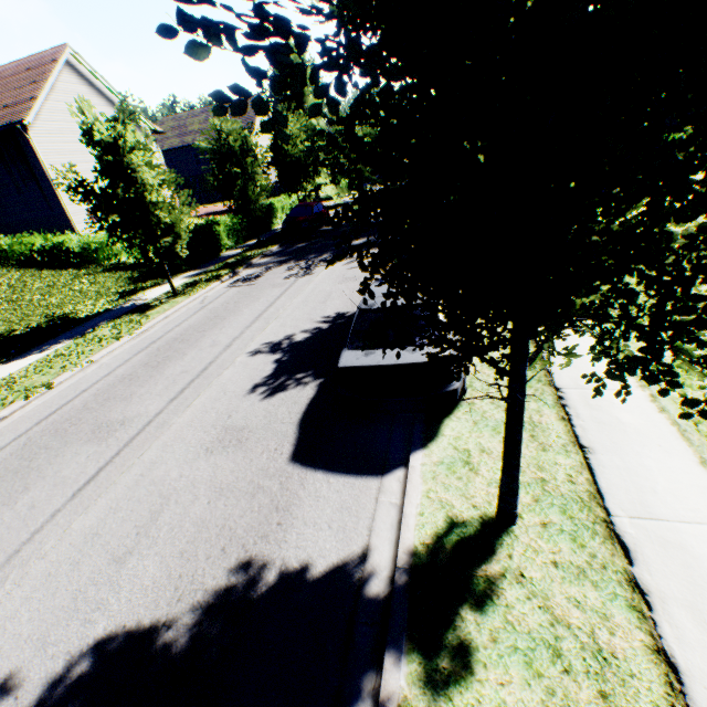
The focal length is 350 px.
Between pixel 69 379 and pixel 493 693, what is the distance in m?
10.5

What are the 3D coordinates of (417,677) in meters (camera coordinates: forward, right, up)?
(2.77, 0.50, -2.54)

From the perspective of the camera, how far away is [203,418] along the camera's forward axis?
6477 mm

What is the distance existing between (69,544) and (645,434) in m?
7.47

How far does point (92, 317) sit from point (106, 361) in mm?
4825

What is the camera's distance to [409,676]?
2787 mm

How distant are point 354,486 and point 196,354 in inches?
243

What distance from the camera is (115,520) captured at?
4.72 metres

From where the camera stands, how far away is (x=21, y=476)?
5.82 m

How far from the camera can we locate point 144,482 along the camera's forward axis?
17.3ft

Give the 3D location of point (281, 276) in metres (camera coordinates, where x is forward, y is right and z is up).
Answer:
(14.31, -2.93, 3.11)

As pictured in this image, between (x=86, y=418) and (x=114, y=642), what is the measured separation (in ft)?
16.5

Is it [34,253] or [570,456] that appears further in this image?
[34,253]

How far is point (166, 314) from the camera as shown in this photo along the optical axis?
39.4 feet

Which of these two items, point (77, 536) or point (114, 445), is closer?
point (77, 536)

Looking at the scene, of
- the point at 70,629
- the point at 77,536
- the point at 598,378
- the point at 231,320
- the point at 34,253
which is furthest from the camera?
the point at 34,253

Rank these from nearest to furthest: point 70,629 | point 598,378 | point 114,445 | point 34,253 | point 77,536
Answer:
1. point 598,378
2. point 70,629
3. point 77,536
4. point 114,445
5. point 34,253

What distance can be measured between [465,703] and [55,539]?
5106mm

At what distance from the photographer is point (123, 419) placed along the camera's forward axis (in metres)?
6.86

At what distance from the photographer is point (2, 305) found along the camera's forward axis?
14.4 meters

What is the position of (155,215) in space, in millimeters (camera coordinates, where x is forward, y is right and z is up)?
(12344, -6924, 4802)

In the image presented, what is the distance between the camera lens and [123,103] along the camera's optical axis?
35.6 ft

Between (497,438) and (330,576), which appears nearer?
(330,576)
